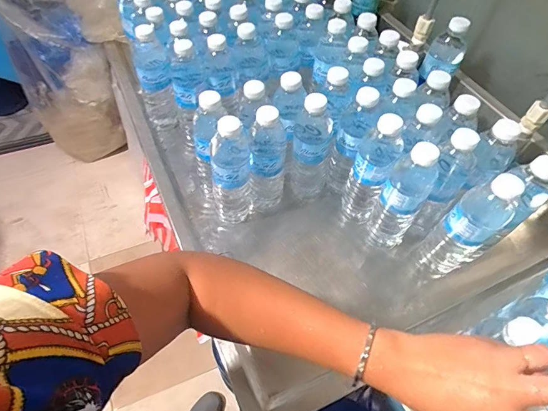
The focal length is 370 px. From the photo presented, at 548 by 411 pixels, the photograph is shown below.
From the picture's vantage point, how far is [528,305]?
0.448m

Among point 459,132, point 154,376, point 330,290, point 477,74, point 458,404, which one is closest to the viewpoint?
point 458,404

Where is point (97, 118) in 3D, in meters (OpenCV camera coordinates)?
(-0.866, -0.426, 1.741)

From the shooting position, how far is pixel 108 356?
0.243m

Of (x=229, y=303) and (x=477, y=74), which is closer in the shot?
(x=229, y=303)

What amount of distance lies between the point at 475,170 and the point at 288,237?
1.002 feet

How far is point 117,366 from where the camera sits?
260mm

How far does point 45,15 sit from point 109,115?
47.4 cm

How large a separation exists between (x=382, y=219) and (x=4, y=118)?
2472mm

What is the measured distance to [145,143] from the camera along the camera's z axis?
75.8 cm

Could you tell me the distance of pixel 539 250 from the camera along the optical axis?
0.655 metres

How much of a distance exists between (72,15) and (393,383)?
5.380ft

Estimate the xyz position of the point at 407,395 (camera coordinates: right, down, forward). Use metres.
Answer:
(0.110, 0.158, 0.313)

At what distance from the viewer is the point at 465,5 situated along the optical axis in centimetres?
73.2

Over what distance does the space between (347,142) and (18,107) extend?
235.0cm

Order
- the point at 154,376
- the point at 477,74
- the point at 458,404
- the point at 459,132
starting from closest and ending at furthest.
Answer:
the point at 458,404
the point at 459,132
the point at 477,74
the point at 154,376

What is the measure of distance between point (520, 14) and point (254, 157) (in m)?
0.595

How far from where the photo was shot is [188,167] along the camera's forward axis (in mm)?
727

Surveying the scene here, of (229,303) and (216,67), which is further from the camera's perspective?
(216,67)

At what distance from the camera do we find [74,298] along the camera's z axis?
0.238 metres

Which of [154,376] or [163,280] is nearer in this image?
[163,280]

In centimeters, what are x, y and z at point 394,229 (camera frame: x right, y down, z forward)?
(18.9, 3.8, 59.2)

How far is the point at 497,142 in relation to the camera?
20.48 inches
